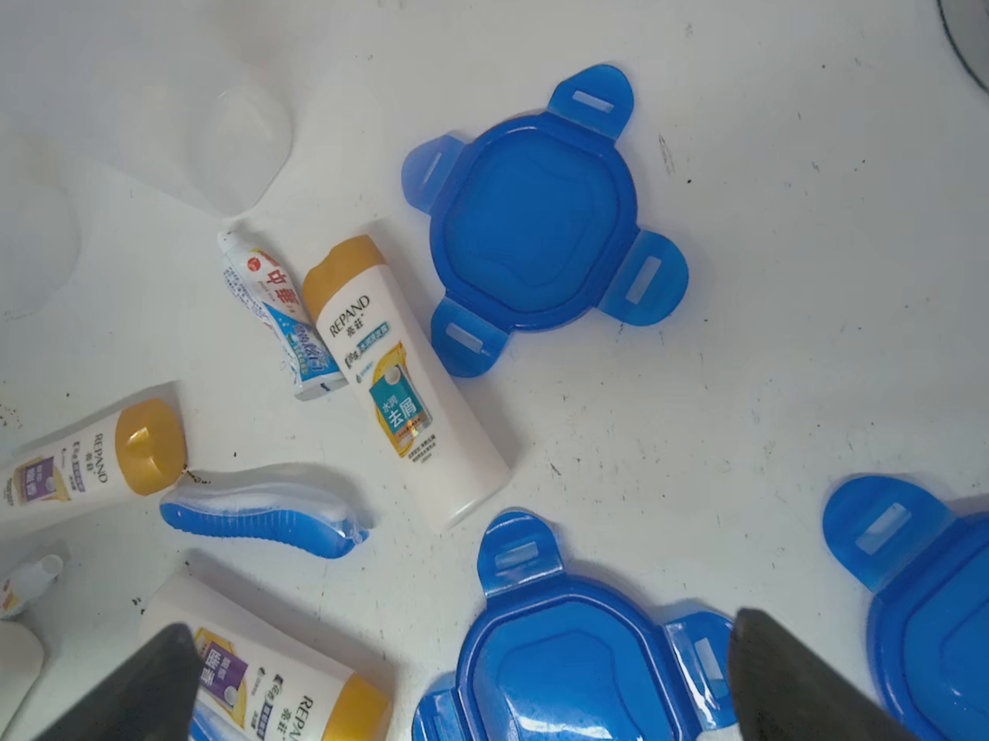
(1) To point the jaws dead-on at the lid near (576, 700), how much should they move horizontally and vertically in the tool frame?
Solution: right 5 cm / down 10 cm
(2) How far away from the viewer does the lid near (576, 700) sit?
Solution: 19 cm
